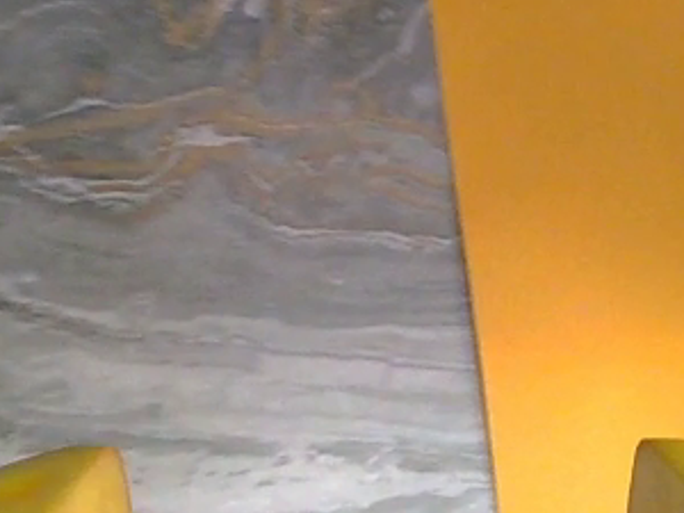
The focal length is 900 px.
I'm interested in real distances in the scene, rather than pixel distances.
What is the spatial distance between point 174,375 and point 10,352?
0.02 meters

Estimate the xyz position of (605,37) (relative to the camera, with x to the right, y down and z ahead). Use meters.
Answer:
(0.050, -0.042, 0.167)

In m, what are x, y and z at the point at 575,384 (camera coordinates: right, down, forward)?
(0.046, 0.025, 0.179)

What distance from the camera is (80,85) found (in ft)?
0.41

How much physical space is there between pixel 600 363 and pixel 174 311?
3.52 inches

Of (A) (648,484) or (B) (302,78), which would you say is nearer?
(A) (648,484)

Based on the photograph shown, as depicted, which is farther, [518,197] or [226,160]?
[518,197]

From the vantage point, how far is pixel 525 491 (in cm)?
17.8

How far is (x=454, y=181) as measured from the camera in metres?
0.16

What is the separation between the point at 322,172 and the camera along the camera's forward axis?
0.14 m

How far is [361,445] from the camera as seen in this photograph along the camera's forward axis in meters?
0.16

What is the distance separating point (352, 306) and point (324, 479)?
3.0 cm

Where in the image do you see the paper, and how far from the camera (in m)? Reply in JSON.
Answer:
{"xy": [637, 178], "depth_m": 0.176}

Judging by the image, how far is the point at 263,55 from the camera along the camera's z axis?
0.450 feet

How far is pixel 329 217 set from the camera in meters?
0.15

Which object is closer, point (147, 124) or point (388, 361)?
point (147, 124)

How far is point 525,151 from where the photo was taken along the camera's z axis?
164 millimetres

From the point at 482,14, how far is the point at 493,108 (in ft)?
0.06
